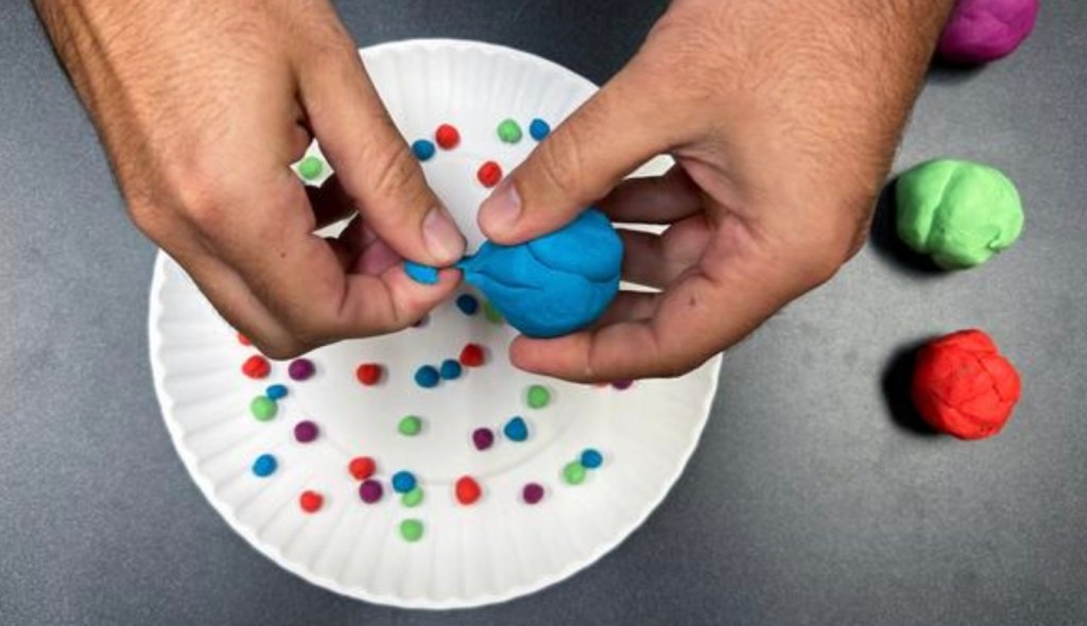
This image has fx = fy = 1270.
The camera sees the white paper plate @ (449, 410) at a depth of 48.5 centimetres.
The camera sees the green clay ball @ (958, 212) at a depth of 49.0 centimetres.
The camera sees pixel (2, 522) at a depth of 49.9 centimetres.
The camera sees the red clay ball @ (964, 385) at a depth of 48.4 centimetres.
